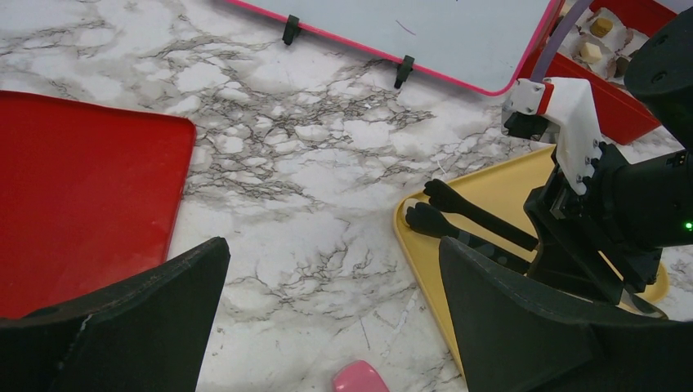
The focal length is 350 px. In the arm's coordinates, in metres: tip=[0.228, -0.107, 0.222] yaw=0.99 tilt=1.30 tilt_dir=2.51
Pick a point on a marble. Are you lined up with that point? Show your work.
Marble: at (310, 148)
Where the gripper would land if it went straight down: (297, 308)
Error right in the picture ≈ 0.004 m
Error up in the picture ≈ 0.177 m
Picture right, in the arm's axes = (cos(yaw), sin(yaw)) = (cos(0.99), sin(0.99)) = (0.549, 0.836)
Picture up, in the arm's axes = (-sin(yaw), cos(yaw)) = (-0.836, 0.549)
Move = error right × picture right + error up × picture up = 0.004 × (0.549, 0.836) + 0.177 × (-0.836, 0.549) = (-0.146, 0.101) m
Goal = tip + move = (0.228, -0.107) + (-0.146, 0.101) = (0.082, -0.006) m
Length of the move = √((-0.146)² + 0.101²) = 0.178 m
Lined up (within 0.02 m)? 0.178 ≥ 0.02, so no
